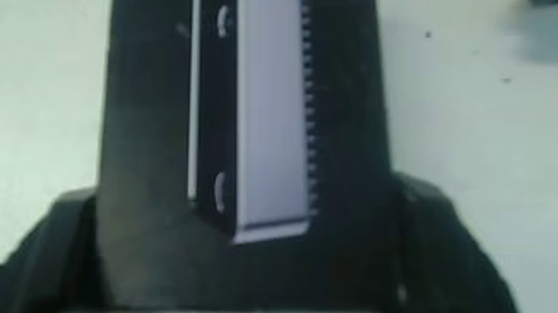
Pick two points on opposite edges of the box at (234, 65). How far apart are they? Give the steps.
Physical size ≈ 5.4 cm
Edge pixels: (108, 65), (380, 65)
Apparent size = 380 - 108 = 272 px
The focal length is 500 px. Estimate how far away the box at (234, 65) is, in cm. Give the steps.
Distance from the camera = focal length · physical size / apparent size = 500 · 5.4 / 272 = 9.9 cm
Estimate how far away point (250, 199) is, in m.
0.093
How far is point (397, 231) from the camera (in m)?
0.094
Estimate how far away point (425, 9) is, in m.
0.178
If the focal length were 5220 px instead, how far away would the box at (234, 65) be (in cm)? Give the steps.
Distance from the camera = focal length · physical size / apparent size = 5220 · 5.4 / 272 = 103.6 cm
